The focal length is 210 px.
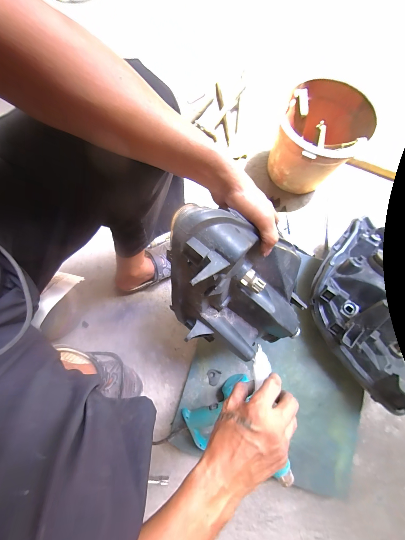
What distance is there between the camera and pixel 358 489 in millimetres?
527

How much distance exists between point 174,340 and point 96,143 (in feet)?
1.664

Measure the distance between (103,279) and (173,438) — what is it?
18.33 inches

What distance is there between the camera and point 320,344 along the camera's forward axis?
1.806 ft

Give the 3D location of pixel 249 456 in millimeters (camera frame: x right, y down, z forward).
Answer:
(53, 209, 232)

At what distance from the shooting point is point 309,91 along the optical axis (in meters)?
0.602

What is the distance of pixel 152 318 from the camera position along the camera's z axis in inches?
24.54

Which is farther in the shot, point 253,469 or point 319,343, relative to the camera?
point 319,343

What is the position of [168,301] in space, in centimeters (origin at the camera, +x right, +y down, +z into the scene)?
(-10.3, 9.8, 63.4)

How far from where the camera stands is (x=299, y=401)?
1.767 ft

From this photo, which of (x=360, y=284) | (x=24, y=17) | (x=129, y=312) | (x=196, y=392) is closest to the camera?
(x=24, y=17)

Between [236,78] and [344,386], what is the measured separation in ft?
3.773

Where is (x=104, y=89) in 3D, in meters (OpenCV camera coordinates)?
(-0.084, -0.154, 0.178)

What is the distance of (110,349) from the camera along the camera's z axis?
597 millimetres

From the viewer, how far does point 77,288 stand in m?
0.639

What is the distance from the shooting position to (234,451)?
0.235 meters

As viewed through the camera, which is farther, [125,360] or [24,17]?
[125,360]

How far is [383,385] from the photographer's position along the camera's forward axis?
466 millimetres

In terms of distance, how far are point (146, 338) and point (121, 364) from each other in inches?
3.55

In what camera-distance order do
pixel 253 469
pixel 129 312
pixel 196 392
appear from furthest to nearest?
1. pixel 129 312
2. pixel 196 392
3. pixel 253 469

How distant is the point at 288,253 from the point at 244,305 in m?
0.115

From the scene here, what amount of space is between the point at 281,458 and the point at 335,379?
1.333ft

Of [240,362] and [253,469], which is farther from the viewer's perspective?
[240,362]
